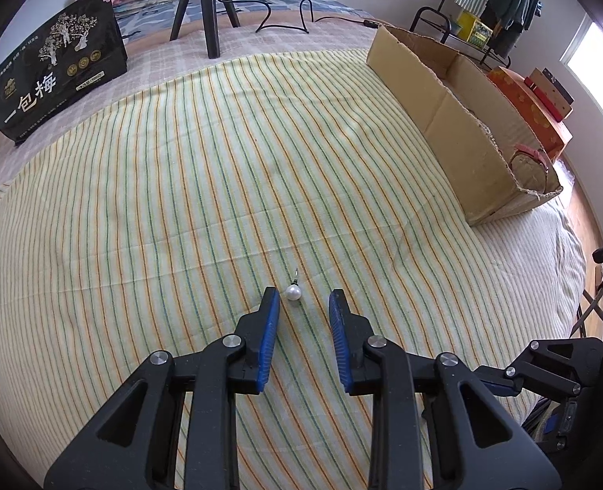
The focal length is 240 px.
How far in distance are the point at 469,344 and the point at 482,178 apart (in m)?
0.125

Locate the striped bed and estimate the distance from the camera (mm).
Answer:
(183, 191), 143 mm

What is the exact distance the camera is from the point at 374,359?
72mm

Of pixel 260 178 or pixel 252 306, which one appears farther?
pixel 260 178

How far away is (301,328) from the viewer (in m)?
0.125

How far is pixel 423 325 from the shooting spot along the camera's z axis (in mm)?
134

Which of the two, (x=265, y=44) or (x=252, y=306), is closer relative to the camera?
(x=252, y=306)

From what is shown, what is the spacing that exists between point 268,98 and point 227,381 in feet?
0.701

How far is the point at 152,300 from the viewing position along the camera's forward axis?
0.382 ft

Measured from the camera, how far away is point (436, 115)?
169mm

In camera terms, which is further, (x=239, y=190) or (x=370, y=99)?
(x=370, y=99)

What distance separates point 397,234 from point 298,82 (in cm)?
17.8

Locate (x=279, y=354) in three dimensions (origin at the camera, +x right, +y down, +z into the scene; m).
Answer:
(-0.011, 0.058, 0.118)

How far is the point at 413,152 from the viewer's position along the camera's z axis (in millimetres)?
186

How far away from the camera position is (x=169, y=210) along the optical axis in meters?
0.137

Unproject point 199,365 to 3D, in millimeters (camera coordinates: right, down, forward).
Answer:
(-32, 38, 64)

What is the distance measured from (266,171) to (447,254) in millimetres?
144

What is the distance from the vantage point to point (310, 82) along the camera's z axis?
0.677ft
